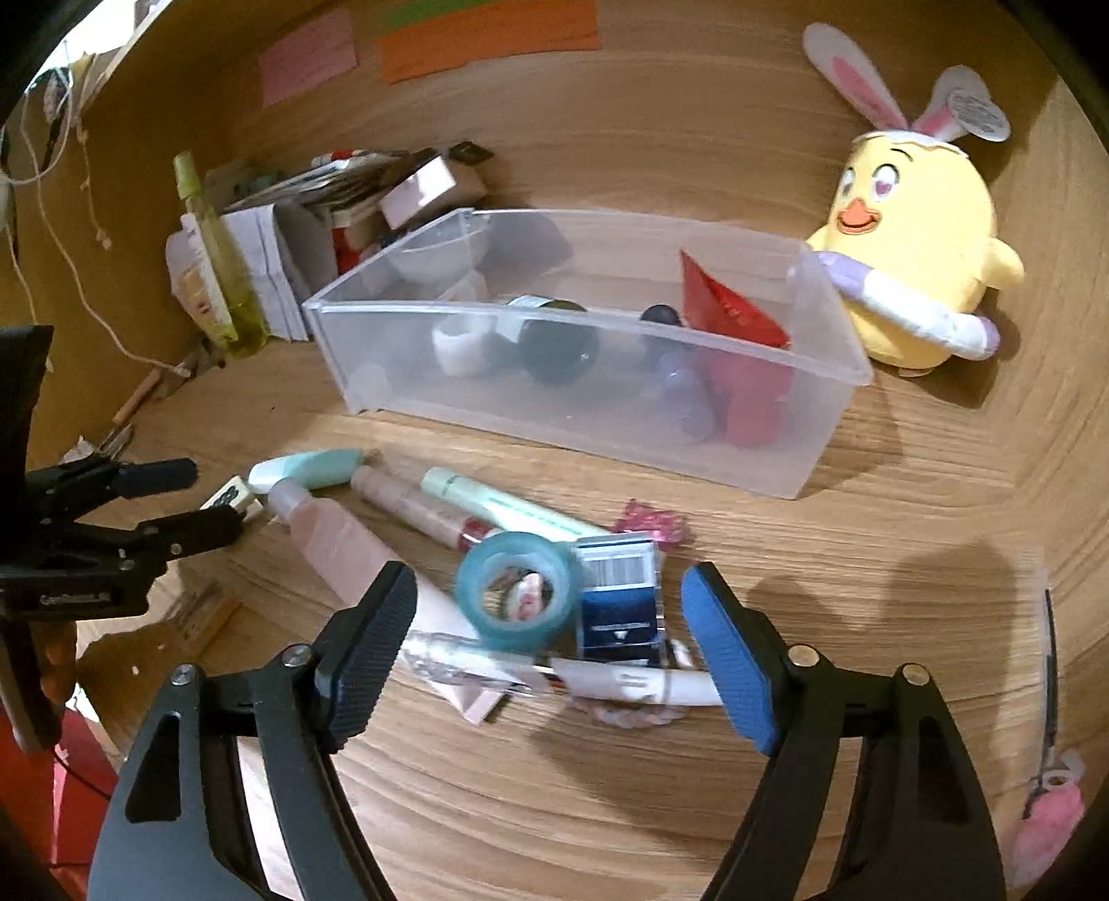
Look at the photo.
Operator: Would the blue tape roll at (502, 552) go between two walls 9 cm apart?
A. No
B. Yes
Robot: B
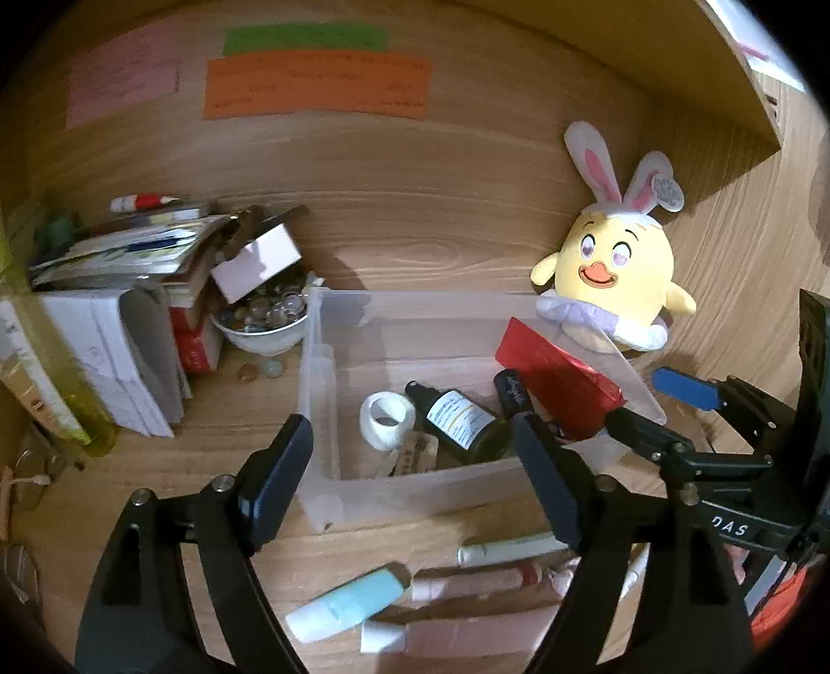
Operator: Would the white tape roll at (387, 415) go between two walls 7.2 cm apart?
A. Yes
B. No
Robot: A
